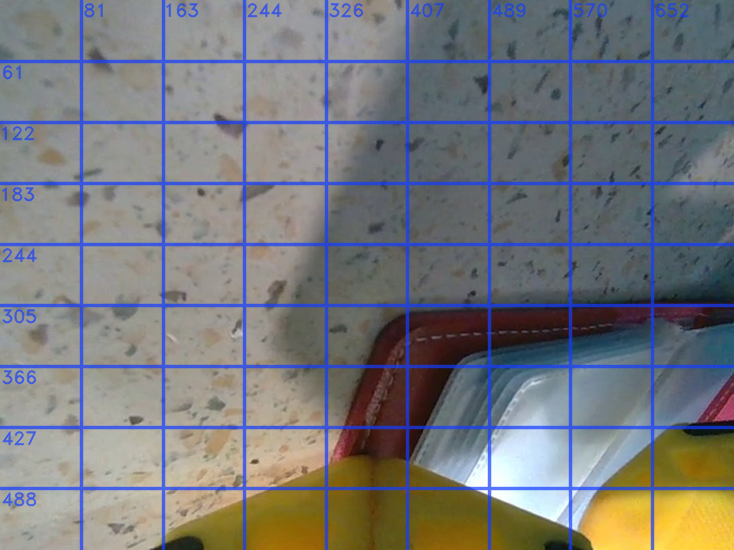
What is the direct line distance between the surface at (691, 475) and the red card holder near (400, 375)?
3.4 inches
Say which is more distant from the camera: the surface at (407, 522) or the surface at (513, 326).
The surface at (513, 326)
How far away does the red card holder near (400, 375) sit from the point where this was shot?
3.2 inches
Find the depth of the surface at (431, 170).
2.6 inches
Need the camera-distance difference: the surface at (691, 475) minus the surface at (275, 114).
2.7 inches
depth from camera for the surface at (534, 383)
3.5 inches
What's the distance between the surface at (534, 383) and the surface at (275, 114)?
2.4 inches
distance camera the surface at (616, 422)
5.0 inches
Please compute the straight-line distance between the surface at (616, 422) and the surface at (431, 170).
3.7 inches
